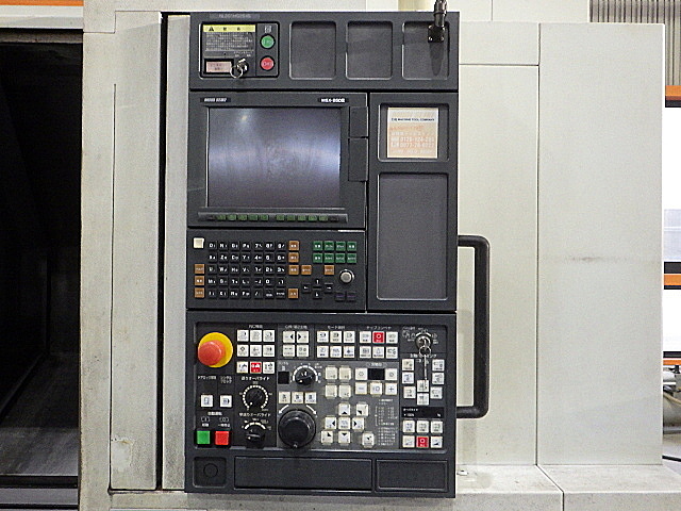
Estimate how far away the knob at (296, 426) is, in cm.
89.9
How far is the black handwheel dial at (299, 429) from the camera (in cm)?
89.9
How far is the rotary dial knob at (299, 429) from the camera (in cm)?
89.9
